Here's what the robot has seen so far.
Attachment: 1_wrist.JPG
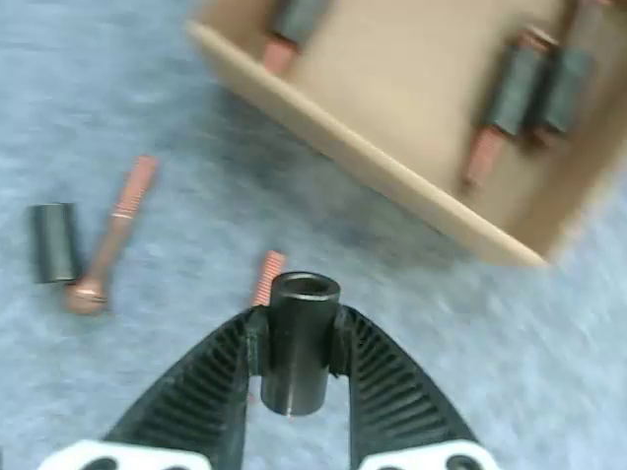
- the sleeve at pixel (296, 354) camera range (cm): 11.5
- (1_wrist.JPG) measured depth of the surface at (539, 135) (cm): 18.9
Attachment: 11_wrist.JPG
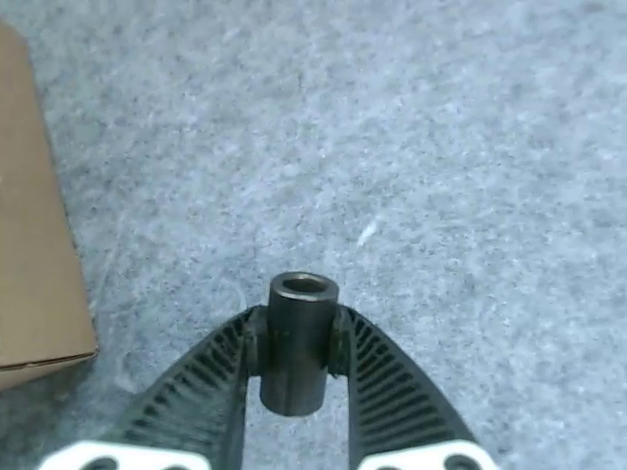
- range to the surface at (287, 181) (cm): 17.7
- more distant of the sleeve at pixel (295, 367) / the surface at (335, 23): surface at (335, 23)
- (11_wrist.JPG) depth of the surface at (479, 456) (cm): 7.5
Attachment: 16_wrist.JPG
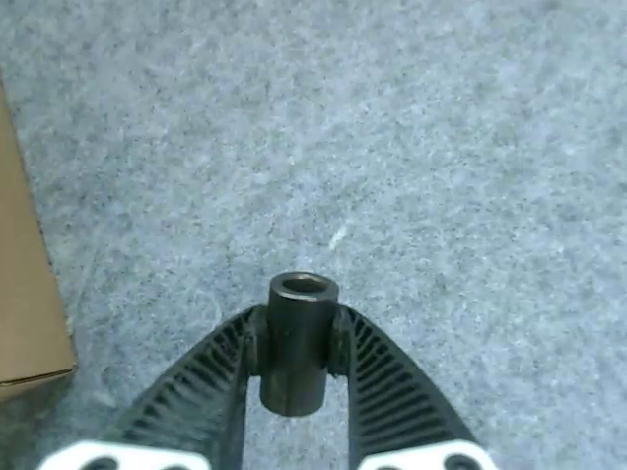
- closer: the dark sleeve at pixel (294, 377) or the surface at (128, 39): dark sleeve at pixel (294, 377)
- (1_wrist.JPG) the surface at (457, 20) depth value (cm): 20.2
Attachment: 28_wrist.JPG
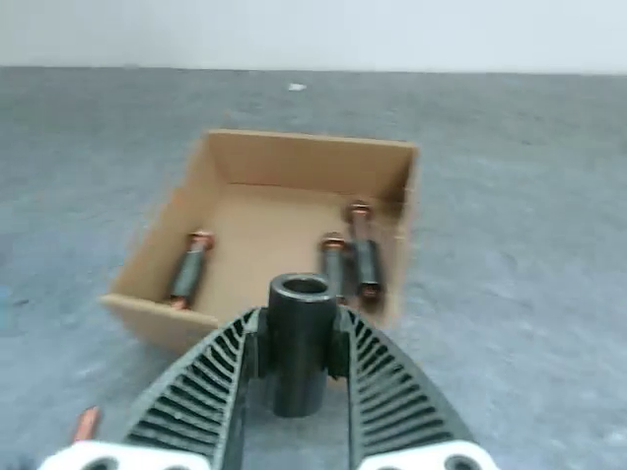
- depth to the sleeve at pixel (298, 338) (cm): 11.4
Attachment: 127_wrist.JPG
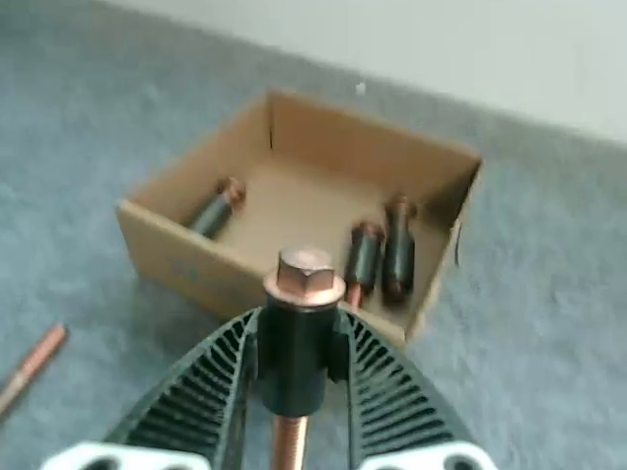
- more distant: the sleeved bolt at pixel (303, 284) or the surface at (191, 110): surface at (191, 110)
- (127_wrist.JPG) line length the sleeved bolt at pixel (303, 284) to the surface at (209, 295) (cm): 13.6
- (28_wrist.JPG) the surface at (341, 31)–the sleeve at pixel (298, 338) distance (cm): 38.1
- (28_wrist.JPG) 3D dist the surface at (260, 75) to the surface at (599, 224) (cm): 34.7
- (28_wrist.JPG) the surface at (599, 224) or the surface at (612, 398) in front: surface at (612, 398)
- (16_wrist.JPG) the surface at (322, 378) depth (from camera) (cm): 12.1
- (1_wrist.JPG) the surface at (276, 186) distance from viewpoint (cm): 20.6
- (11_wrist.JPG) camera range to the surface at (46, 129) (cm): 19.8
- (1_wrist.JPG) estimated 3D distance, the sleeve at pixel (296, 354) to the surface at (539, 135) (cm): 14.6
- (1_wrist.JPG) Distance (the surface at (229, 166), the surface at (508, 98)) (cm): 12.5
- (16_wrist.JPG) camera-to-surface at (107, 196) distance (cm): 18.9
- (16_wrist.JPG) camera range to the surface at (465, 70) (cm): 17.2
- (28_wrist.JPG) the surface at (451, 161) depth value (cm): 35.0
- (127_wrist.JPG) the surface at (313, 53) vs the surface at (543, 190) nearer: surface at (543, 190)
